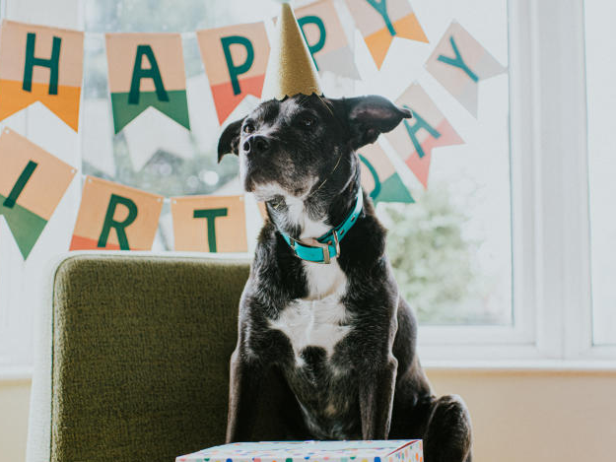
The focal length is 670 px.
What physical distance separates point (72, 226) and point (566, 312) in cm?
142

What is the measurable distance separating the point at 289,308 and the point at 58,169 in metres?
0.84

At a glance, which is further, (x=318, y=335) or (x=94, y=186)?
(x=94, y=186)

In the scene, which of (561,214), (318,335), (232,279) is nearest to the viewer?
(318,335)

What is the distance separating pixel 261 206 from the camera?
5.42ft

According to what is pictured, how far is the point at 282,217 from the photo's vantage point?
1.14 metres

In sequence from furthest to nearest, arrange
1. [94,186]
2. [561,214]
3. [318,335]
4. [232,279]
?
[561,214] → [94,186] → [232,279] → [318,335]

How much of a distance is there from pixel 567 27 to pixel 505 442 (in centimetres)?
121

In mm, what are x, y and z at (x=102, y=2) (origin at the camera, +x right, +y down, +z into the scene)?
(-583, -647, 1893)

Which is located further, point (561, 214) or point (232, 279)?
point (561, 214)

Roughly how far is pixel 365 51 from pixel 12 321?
1.26 metres

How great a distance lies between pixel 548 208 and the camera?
6.48 ft

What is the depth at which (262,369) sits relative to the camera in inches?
44.8

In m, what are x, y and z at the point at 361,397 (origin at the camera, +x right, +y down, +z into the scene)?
(0.09, 0.28, 1.11)

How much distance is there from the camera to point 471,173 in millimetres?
2074

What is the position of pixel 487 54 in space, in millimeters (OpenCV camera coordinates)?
(502, -494, 1878)

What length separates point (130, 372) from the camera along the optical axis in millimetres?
1176

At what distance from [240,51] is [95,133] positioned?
0.49m

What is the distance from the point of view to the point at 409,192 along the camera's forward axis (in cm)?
188

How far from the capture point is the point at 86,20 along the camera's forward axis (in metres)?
1.87

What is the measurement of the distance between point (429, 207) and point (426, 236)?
0.09m

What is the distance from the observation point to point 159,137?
189cm

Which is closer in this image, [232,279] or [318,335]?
[318,335]
